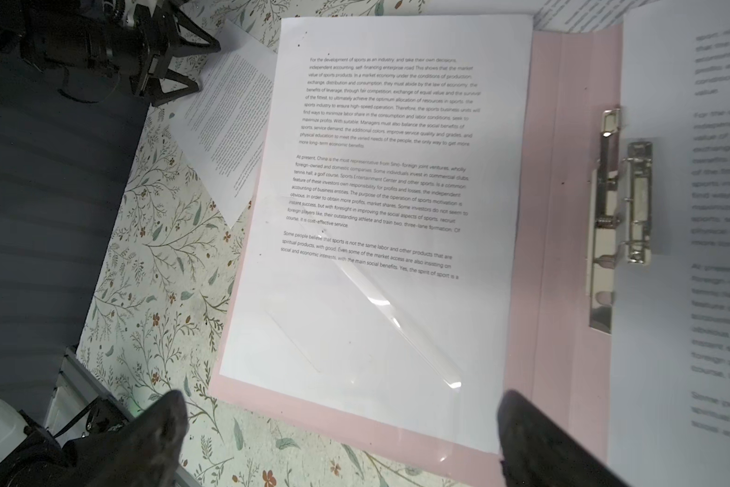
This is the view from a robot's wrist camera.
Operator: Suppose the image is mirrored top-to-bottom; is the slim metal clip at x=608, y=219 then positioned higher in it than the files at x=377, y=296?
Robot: No.
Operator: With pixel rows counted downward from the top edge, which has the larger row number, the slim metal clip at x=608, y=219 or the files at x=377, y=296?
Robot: The files.
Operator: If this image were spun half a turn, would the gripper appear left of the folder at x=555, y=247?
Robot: No.
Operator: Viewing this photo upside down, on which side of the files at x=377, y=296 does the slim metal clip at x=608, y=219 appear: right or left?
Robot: Left.
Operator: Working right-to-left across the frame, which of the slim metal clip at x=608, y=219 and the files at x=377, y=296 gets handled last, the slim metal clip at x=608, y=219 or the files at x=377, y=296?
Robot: The files.
